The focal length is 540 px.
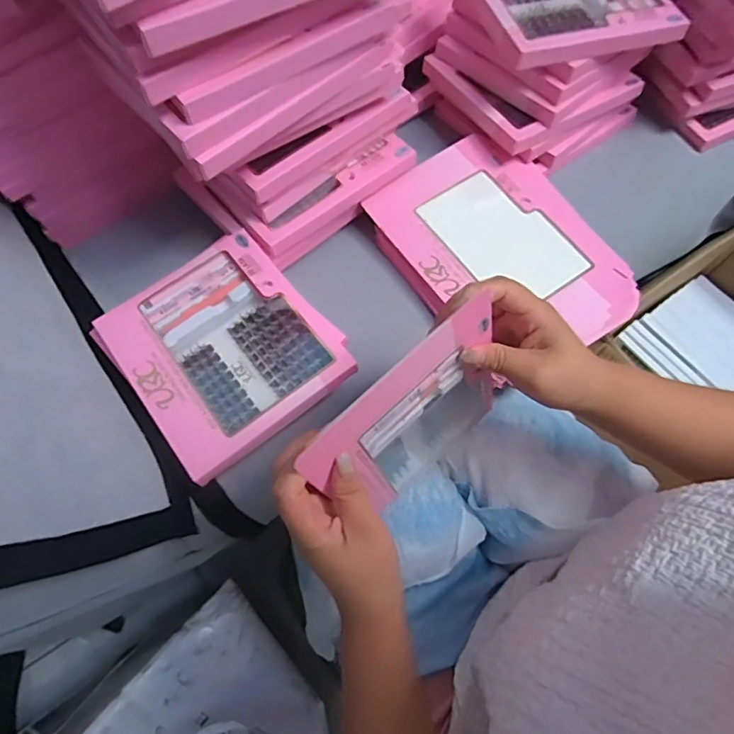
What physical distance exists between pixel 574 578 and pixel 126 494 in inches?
12.57

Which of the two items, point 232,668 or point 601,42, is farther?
point 232,668

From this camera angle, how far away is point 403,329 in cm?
53.2

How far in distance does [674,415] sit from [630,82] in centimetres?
40.7

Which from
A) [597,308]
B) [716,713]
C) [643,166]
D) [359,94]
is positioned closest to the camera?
[716,713]

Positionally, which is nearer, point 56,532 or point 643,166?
point 56,532

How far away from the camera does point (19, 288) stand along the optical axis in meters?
0.463

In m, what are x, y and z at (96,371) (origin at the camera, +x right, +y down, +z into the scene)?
(-0.239, 0.004, 0.475)

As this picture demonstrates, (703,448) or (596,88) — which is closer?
(703,448)

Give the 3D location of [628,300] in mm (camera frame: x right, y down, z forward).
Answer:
(252, -64, 518)

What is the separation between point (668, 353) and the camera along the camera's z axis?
0.842 meters

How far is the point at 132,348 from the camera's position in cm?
46.4

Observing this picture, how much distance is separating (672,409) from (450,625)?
262mm

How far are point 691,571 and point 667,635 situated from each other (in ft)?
0.125

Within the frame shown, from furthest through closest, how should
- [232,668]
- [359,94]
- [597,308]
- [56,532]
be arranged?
[232,668] → [597,308] → [359,94] → [56,532]

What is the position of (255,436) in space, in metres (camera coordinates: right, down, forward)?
(-0.091, 0.057, 0.440)

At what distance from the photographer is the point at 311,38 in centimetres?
40.3

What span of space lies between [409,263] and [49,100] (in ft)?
1.137

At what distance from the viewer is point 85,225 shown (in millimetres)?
578

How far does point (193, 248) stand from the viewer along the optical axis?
594 millimetres

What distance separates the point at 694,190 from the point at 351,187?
42.3 cm

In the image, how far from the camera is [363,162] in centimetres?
54.7

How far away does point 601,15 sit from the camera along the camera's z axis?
1.746ft
